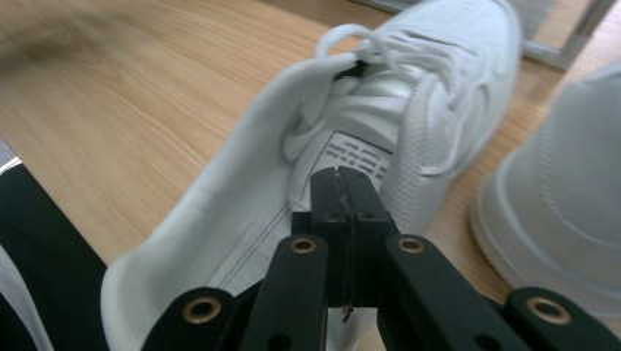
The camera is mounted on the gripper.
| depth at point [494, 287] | 0.161 m. |
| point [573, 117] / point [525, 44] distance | 0.170 m. |
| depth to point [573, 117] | 0.108 m. |
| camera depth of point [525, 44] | 0.239 m. |
